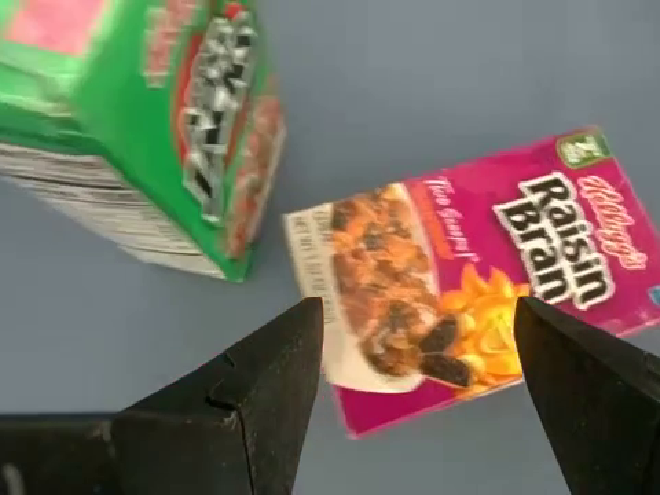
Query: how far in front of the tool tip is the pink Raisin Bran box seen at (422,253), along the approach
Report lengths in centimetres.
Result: About 3.3 centimetres.
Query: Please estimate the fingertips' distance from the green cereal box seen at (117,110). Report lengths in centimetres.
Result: About 7.8 centimetres.
